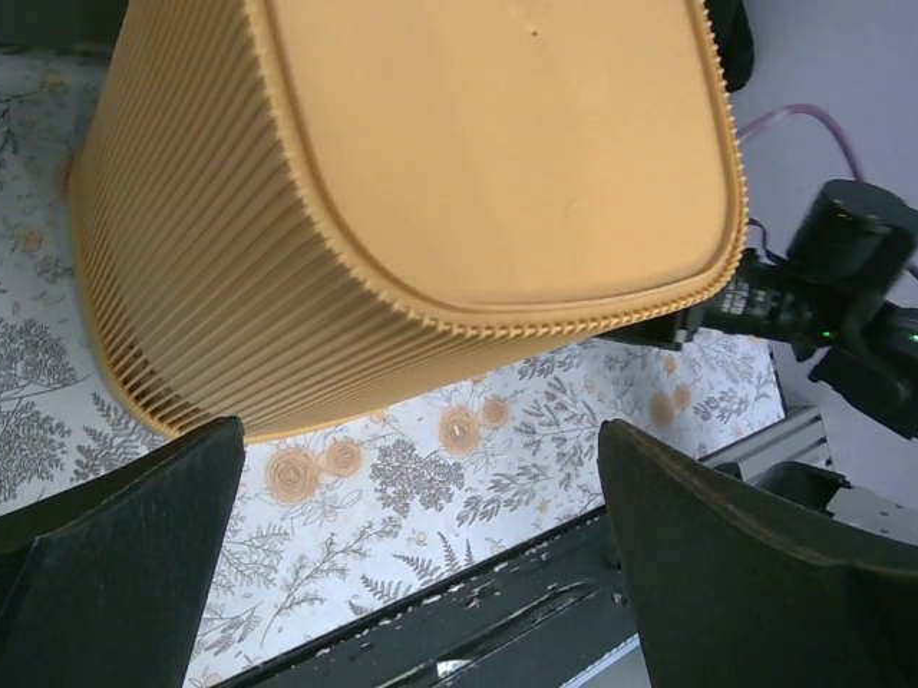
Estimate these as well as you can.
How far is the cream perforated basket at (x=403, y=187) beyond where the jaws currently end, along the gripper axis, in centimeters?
5.5 cm
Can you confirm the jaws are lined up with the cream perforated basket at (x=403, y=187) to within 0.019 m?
no
